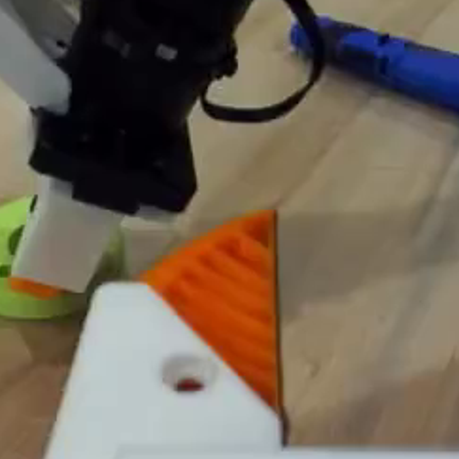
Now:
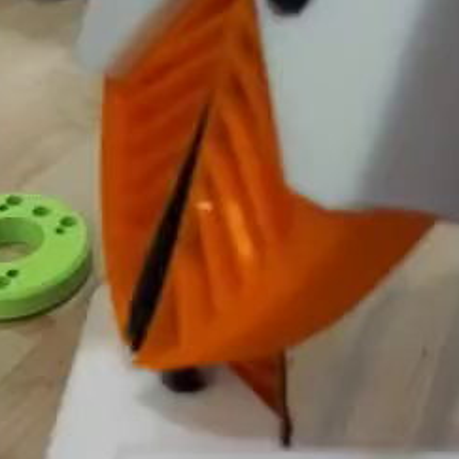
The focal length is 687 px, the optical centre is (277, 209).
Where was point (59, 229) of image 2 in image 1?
hidden
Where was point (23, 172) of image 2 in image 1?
hidden
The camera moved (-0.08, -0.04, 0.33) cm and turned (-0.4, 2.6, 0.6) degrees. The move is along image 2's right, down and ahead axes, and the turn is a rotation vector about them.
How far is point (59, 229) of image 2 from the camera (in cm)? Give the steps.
Same point in image 1: hidden, so can't triangulate
Depth ≈ 39.4 cm
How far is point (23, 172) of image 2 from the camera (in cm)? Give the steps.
Same point in image 1: hidden, so can't triangulate
Depth ≈ 46.4 cm
